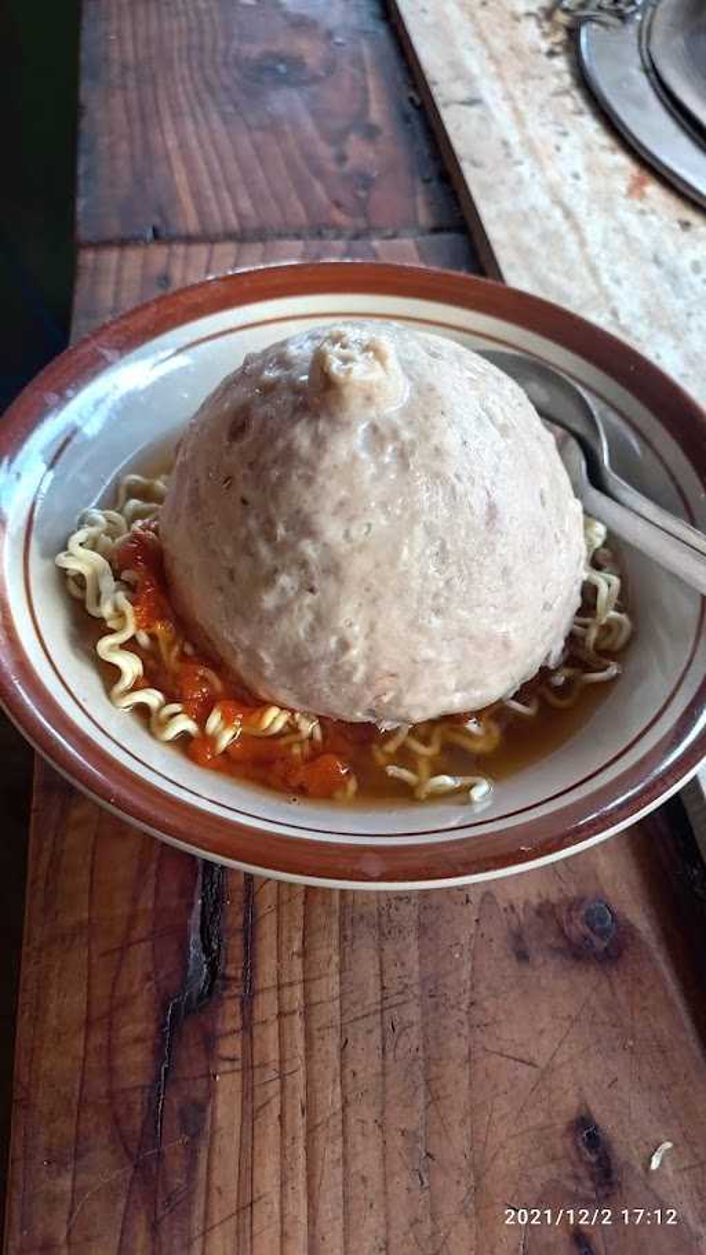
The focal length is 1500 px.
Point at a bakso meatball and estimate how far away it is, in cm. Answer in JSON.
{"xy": [371, 528], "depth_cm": 40.5}
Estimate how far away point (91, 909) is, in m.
0.42
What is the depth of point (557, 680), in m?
0.47
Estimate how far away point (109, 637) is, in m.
0.45
